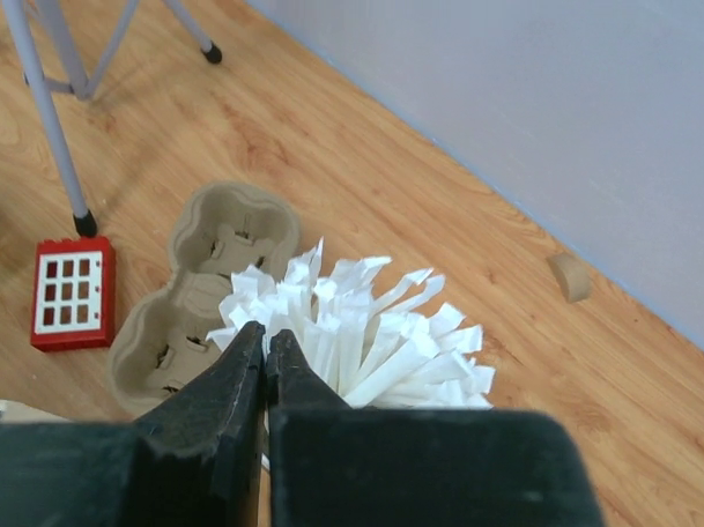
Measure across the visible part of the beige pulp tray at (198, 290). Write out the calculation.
True size ≈ 21.3 cm
Opposite edges: (129, 412), (264, 191)
Apparent size = √((264 − 129)² + (412 − 191)²) = 259 px
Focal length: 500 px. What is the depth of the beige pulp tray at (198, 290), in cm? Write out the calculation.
Depth = focal length × true size / apparent size = 500 × 21.3 / 259 = 41.1 cm
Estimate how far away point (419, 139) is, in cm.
56.9
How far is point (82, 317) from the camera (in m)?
0.429
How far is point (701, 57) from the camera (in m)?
0.337
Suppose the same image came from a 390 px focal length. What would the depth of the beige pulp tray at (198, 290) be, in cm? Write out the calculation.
Depth = focal length × true size / apparent size = 390 × 21.3 / 259 = 32.1 cm
